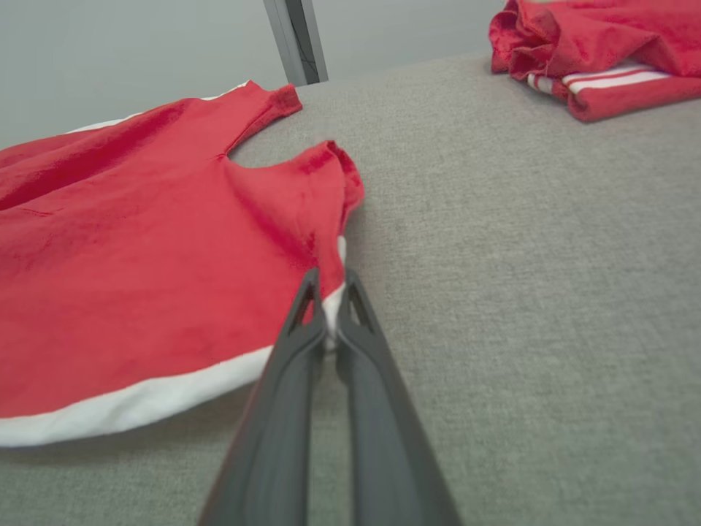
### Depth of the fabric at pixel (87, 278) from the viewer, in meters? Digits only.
0.184

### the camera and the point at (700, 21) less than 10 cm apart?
no

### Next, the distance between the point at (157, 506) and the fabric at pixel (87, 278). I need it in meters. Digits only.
0.127

